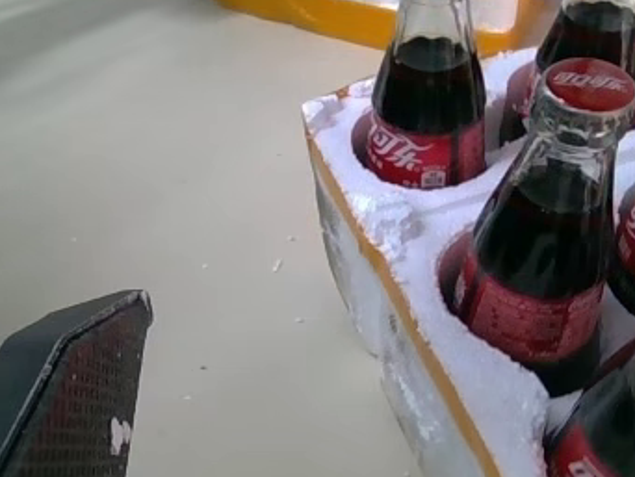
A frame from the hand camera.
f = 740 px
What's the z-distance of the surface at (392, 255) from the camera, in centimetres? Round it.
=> 27 centimetres, roughly.
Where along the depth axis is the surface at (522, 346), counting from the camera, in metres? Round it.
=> 0.25 metres or so.
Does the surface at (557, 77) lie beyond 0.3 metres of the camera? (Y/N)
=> N
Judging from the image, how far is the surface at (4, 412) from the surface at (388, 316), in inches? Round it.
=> Roughly 9 inches.
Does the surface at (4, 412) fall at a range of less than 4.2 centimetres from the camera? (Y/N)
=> N
